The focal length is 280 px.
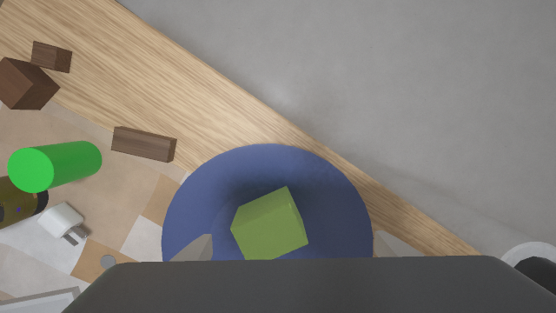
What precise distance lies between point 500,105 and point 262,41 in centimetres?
91.6

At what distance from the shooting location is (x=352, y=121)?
105.2 centimetres

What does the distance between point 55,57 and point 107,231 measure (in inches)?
7.69

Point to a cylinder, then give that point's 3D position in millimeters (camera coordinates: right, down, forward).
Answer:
(53, 165), at (-199, 8, 249)

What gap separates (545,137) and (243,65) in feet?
3.843

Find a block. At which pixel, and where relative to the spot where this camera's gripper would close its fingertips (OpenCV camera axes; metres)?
(268, 226), offset (-0.018, 0.014, 0.092)

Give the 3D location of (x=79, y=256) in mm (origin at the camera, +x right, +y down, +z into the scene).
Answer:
(-237, 119, 335)

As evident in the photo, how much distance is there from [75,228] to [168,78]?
0.195 metres

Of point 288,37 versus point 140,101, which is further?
point 288,37

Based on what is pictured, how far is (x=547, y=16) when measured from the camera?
100.5 centimetres

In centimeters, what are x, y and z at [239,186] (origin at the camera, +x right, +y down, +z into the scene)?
(-4.4, 3.4, 31.8)

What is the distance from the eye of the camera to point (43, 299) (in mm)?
330

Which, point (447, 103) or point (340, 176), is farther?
point (447, 103)

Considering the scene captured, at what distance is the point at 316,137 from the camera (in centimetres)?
106.0

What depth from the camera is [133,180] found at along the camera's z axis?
12.70 inches

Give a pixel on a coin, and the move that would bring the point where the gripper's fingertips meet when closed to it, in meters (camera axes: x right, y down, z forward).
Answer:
(108, 261), offset (-0.212, 0.074, 0.169)

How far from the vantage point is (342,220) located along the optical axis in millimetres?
321

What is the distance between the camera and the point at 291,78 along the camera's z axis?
102.8 cm

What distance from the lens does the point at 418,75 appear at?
1.030 metres

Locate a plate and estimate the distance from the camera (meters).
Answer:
[256, 178], 0.315 meters

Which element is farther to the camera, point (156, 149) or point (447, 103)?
point (447, 103)

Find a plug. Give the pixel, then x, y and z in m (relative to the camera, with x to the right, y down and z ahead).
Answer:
(62, 222), at (-0.231, 0.070, 0.300)

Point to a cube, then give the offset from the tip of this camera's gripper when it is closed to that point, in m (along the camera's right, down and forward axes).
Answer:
(50, 57), offset (-0.236, -0.149, 0.115)
